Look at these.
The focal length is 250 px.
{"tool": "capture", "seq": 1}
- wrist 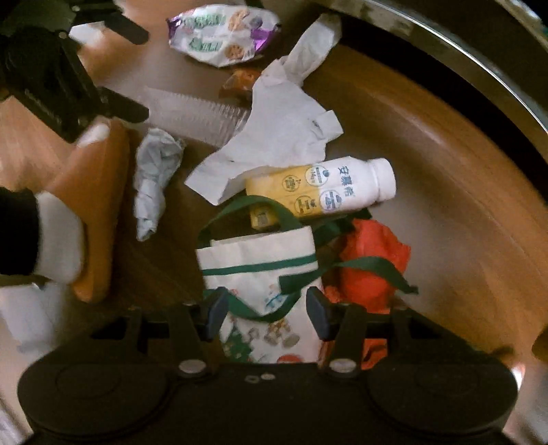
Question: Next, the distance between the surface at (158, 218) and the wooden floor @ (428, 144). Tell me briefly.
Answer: roughly 32.4 cm

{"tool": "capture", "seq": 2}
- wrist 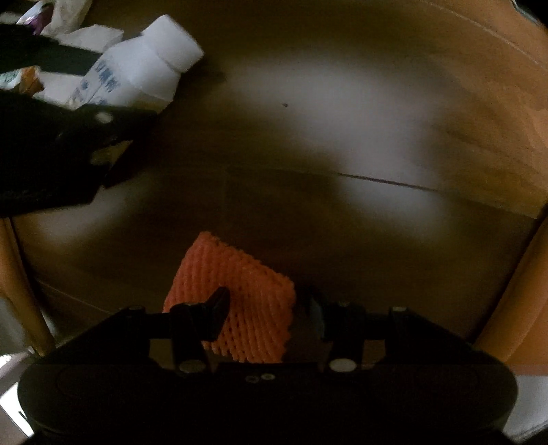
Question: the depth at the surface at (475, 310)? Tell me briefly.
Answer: The depth is 14.3 cm.

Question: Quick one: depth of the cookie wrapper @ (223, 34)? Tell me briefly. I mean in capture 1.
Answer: About 25.6 cm from the camera.

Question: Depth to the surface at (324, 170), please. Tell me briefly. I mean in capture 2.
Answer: 13.5 cm.

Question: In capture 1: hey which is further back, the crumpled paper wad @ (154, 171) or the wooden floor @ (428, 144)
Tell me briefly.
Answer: It's the crumpled paper wad.

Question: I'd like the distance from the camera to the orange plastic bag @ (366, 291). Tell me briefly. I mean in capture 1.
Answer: It's roughly 19.4 cm from the lens.

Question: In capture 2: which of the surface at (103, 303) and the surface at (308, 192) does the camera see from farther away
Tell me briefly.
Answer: It would be the surface at (103, 303).

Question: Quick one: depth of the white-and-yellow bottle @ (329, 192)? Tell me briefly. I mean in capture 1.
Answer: 20.9 cm from the camera.

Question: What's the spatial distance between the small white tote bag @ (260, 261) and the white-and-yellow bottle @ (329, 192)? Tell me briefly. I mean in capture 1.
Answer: 8.1 cm

